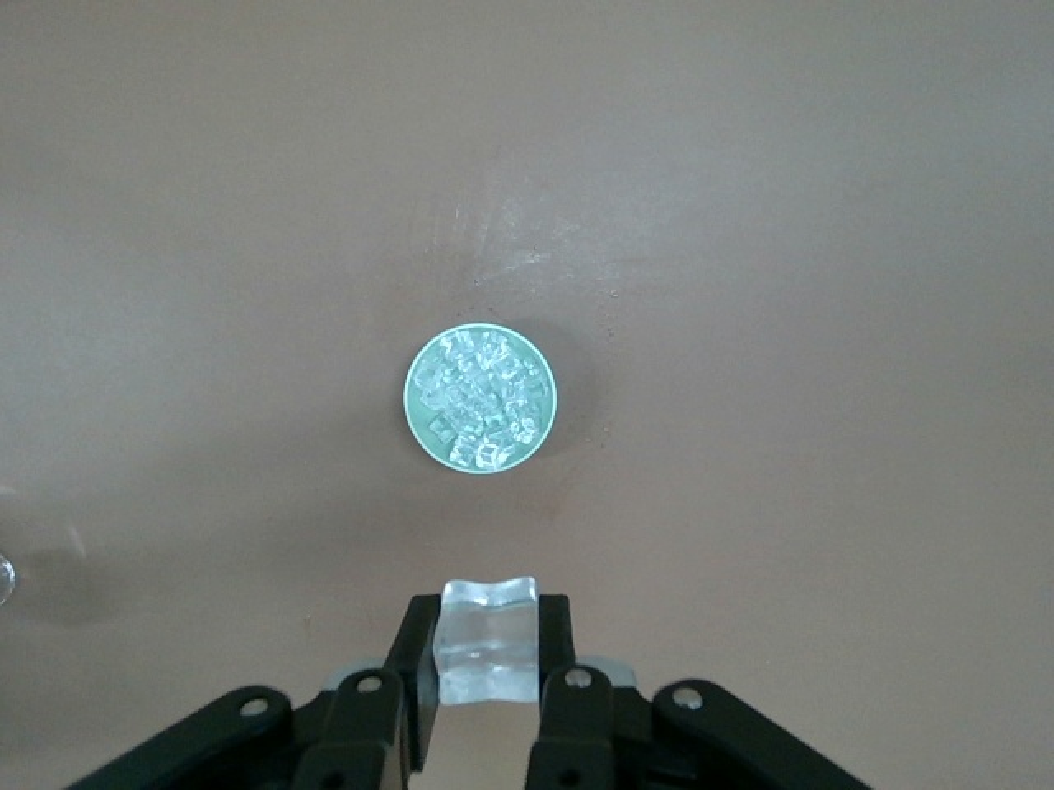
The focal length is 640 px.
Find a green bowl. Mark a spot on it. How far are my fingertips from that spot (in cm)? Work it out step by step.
Where the fingertips would meet: pixel (488, 629), depth ≈ 16.4 cm
Green bowl: pixel (419, 415), depth ≈ 57.0 cm
Ahead = object depth − fingertip depth = 57.0 − 16.4 = 40.6 cm
Right of the fingertips ≈ -8.9 cm
Down from the fingertips ≈ -4.4 cm
Total distance = √(ahead² + right² + down²) = √(40.6² + (-8.9)² + (-4.4)²) = 41.8 cm
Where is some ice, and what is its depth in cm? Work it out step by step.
Position in the image: (485, 642)
Edge pixels: (485, 585), (485, 700)
Size in the image = 700 − 585 = 115 px
True size ≈ 2.6 cm
Depth = focal length × true size ÷ size in the image = 640 × 2.6 ÷ 115 = 14.5 cm
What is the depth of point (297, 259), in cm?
59.4
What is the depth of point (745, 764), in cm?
9.3
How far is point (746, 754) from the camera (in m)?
0.094
